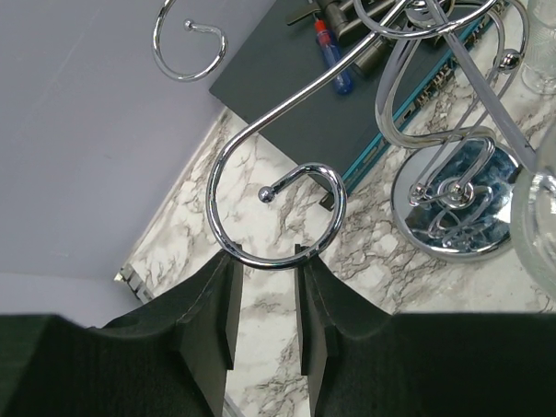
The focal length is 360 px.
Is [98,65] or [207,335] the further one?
[98,65]

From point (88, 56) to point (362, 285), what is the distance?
0.441 meters

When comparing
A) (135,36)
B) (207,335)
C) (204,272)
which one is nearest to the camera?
(207,335)

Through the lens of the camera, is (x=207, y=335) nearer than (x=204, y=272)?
Yes

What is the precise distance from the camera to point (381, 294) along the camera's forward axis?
1.388 ft

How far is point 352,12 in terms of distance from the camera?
0.473 meters

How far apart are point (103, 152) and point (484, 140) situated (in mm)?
503

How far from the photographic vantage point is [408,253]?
0.420 meters

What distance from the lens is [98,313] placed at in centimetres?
56.2

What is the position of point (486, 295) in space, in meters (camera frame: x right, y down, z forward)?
(0.219, 0.091, 0.372)

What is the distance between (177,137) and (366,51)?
33.0cm

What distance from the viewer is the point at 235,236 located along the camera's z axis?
21.48 inches

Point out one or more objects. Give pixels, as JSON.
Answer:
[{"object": "wine glass rack", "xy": [457, 200]}]

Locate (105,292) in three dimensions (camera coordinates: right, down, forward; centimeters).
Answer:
(-29.7, 14.4, 62.3)

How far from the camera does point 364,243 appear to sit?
0.448m

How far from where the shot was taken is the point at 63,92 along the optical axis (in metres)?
0.453

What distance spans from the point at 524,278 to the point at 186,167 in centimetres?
51.3

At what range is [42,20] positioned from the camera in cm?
40.1
